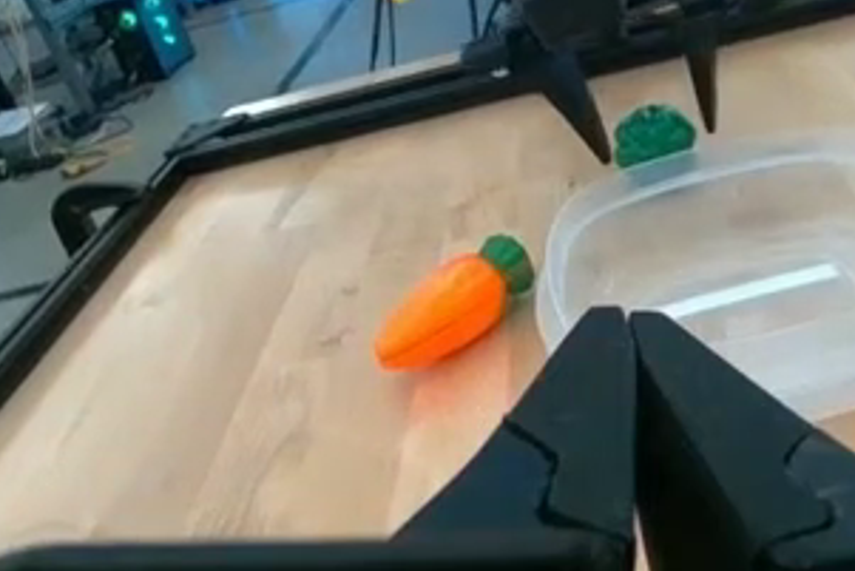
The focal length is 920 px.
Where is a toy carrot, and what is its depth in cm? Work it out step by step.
Location: (453, 305)
Endpoints: (382, 360), (525, 253)
Span in the image = √((525 − 382)² + (360 − 253)²) = 179 px
Real span ≈ 8.9 cm
Depth = focal length × real span / span in the image = 920 × 8.9 / 179 = 45.7 cm
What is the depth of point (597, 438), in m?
0.074
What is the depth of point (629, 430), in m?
0.076
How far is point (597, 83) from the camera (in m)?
0.744
